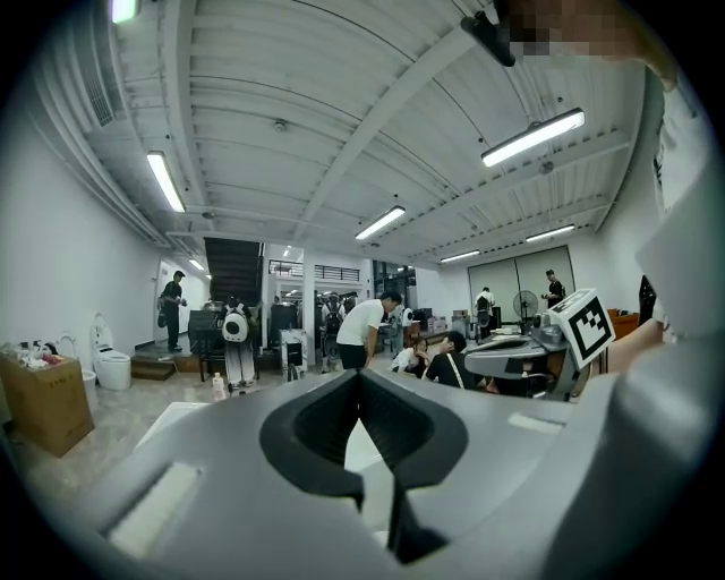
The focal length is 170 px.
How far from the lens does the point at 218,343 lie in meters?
2.577

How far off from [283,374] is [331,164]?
11.102 ft

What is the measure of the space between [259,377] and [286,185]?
10.485 feet

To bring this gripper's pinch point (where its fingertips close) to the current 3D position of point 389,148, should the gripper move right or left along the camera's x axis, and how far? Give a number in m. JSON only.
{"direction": "right", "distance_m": 0.318}

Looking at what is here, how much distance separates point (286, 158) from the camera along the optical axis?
1.650m

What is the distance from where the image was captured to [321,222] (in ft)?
10.838

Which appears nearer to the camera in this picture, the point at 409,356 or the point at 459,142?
the point at 459,142

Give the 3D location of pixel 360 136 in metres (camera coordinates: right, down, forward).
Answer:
(0.002, -1.486, 1.352)

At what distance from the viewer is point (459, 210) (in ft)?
8.280

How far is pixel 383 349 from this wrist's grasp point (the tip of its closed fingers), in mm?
4960

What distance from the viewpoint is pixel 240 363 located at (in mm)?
2167

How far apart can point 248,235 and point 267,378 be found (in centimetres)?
285.2

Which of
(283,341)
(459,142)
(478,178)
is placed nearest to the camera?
(459,142)

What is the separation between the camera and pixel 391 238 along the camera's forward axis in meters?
3.947

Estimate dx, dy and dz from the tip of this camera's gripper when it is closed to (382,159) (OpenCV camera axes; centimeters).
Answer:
(25.6, -161.5, 166.7)

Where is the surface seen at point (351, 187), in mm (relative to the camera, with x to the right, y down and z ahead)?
(-130, -1485, 2312)

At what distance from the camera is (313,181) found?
2129 millimetres

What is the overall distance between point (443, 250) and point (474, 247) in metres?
0.933

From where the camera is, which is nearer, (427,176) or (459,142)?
(459,142)

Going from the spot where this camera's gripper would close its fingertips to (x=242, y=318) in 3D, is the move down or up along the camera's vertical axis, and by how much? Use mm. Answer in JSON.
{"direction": "down", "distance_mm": 368}

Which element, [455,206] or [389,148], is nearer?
[389,148]

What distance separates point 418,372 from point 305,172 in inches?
121.65

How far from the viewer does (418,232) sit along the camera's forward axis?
150.11 inches

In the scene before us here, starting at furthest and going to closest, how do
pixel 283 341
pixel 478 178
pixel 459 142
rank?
1. pixel 283 341
2. pixel 478 178
3. pixel 459 142

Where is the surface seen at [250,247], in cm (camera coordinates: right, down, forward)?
(-271.1, -99.6, 375.2)

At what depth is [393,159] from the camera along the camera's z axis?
69.81 inches

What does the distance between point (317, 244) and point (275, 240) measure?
99.5 centimetres
